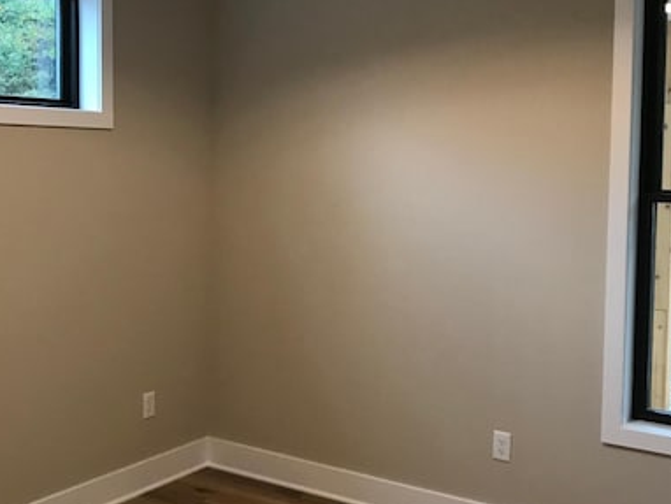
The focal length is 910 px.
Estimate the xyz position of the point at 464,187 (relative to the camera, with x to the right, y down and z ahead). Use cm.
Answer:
(48, -24, 342)

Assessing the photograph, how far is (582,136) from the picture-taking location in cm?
317

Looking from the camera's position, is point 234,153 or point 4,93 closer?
point 4,93

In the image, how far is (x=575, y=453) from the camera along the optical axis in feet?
10.8

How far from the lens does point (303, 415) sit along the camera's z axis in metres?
3.92

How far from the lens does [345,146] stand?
3691mm

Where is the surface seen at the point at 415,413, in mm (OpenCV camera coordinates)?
(312, 633, 3621)

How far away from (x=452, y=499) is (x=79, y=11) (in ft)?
7.78

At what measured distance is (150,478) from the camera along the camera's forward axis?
3.86 metres

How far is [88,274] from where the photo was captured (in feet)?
11.5

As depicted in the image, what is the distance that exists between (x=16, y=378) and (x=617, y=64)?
2370 mm

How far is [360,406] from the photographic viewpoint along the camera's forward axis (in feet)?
12.3

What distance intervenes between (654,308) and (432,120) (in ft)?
3.41

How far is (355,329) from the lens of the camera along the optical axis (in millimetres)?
3740

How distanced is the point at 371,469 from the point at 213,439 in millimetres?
821

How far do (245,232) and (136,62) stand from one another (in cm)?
89

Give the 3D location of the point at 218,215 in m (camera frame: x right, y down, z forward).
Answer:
(-0.53, -0.17, 4.07)

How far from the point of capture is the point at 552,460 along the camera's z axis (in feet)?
10.9

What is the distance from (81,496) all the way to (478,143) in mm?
2046
